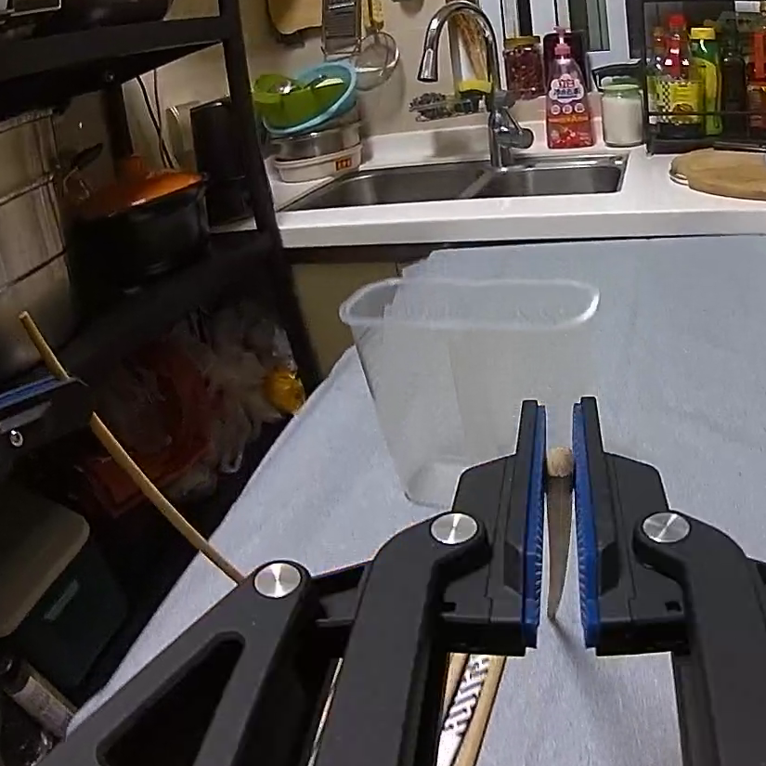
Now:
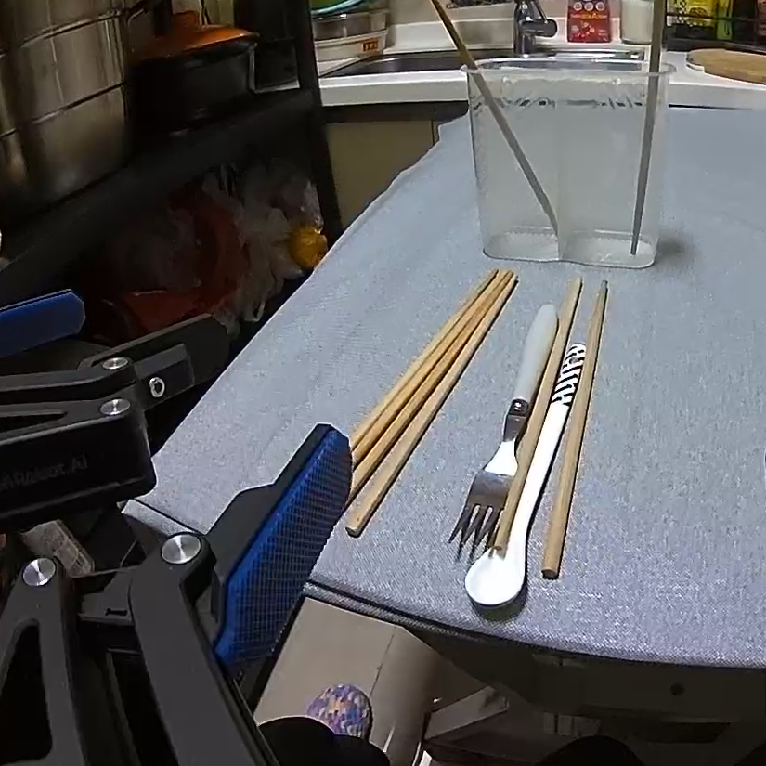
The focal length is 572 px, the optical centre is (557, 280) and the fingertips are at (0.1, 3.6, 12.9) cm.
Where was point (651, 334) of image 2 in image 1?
[571, 631]
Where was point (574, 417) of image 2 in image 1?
[466, 748]
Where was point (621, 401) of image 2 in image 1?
[521, 729]
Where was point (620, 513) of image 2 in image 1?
out of view
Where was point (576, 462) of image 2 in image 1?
out of view
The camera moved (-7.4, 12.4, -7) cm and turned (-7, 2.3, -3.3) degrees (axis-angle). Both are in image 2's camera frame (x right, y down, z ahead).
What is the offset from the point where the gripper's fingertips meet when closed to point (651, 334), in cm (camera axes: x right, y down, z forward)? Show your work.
In image 1: (571, 631)
Lens distortion: too large to triangulate
Depth: about 36.6 cm
Right of the camera = (x - centre x) * depth / focal length = (651 - 557) * 36.6 / 572 = 6.0 cm
Down from the camera = (y - centre y) * depth / focal length = (334 - 280) * 36.6 / 572 = 3.5 cm
From the fingertips = (right, down, depth) - fingertips = (6.0, 3.5, 36.6) - (0.1, 3.6, 12.9) = (5.9, -0.1, 23.7) cm
Is that point where the fingertips would close? no
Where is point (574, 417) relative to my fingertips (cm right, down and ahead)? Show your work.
In image 1: (466, 748)
Lens distortion: too large to triangulate
Depth: about 30.0 cm
Right of the camera = (x - centre x) * depth / focal length = (574 - 557) * 30.0 / 572 = 0.9 cm
Down from the camera = (y - centre y) * depth / focal length = (417 - 280) * 30.0 / 572 = 7.2 cm
From the fingertips = (right, down, depth) - fingertips = (0.9, 7.2, 30.0) - (0.1, 3.6, 12.9) = (0.8, 3.6, 17.1) cm
Is that point where the fingertips would close? no
